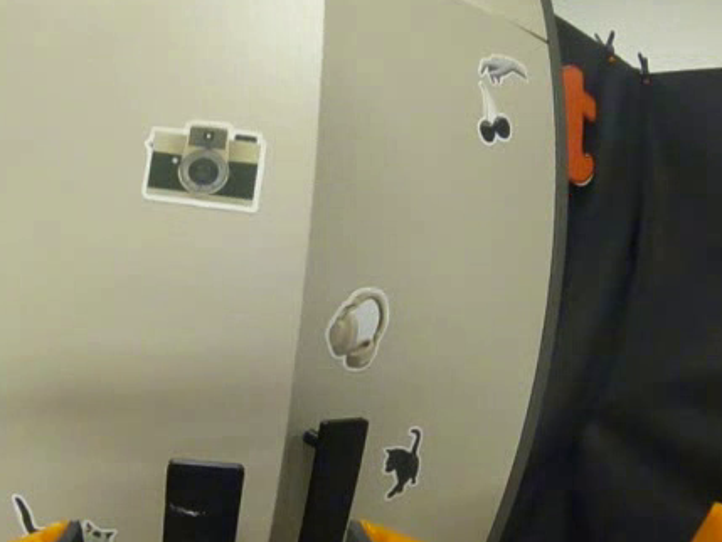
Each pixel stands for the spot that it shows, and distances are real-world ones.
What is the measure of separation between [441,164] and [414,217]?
0.171 feet

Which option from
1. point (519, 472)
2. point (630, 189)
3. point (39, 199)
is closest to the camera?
point (39, 199)

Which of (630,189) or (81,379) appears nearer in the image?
(81,379)

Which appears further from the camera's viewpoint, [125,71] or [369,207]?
[369,207]

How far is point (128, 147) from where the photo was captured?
0.215 metres

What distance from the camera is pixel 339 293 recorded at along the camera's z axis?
1.155 feet

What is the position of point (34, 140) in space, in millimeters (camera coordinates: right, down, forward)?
(-140, -69, 199)

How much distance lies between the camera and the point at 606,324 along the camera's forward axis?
3.421 feet

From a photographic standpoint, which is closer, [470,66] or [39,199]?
[39,199]

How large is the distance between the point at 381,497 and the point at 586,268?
78.2 cm

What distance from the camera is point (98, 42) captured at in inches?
8.20

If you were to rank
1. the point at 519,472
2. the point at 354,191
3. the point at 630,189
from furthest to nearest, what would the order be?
the point at 630,189 > the point at 519,472 > the point at 354,191

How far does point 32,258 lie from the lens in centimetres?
20.1

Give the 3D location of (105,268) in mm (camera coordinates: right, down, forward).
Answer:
(-109, -2, 212)

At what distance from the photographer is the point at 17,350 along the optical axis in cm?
19.9

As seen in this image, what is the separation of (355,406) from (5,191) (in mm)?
273

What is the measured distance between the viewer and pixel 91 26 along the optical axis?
0.207 meters

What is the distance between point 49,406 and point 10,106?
0.523ft

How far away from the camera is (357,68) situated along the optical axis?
13.67 inches

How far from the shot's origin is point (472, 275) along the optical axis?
411mm

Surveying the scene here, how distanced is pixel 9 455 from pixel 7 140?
169 millimetres

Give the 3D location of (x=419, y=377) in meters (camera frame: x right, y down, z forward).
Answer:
(0.046, 0.089, 0.394)

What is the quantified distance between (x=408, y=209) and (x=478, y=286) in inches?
3.71
